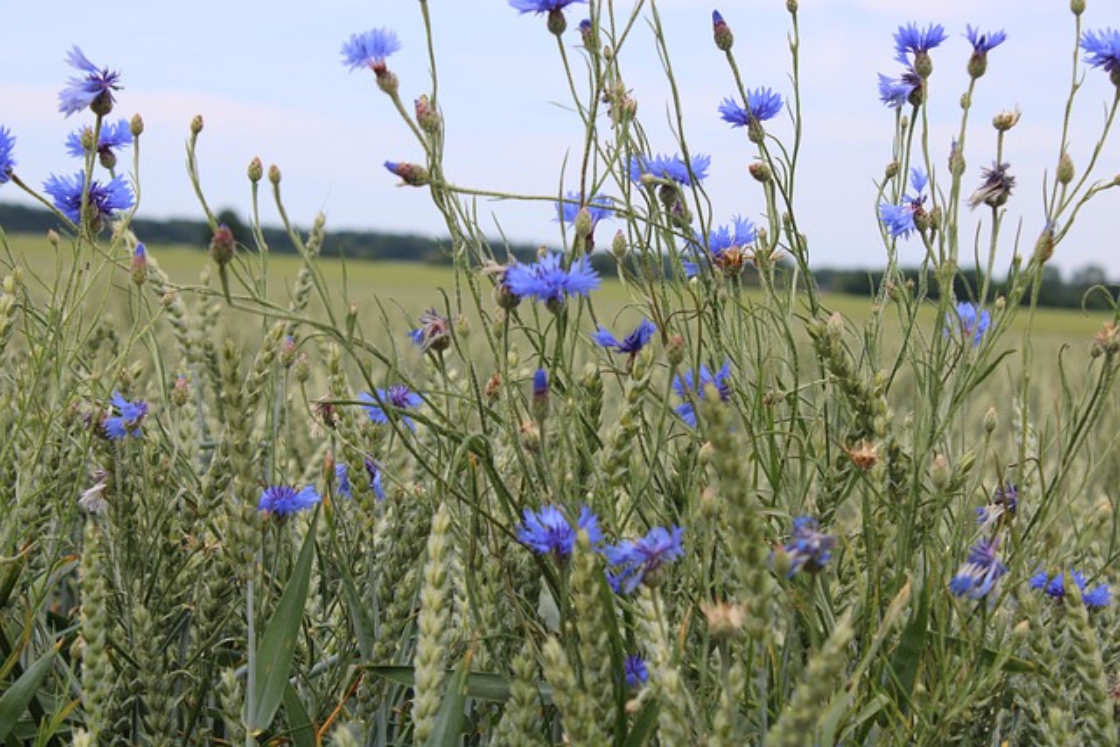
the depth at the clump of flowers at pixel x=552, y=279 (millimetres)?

921 mm

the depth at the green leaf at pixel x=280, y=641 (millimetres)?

925 mm

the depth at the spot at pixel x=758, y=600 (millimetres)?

753 mm

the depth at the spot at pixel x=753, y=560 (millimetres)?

750 mm

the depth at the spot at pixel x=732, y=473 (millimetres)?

740 mm

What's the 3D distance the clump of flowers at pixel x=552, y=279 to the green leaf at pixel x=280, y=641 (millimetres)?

216 mm

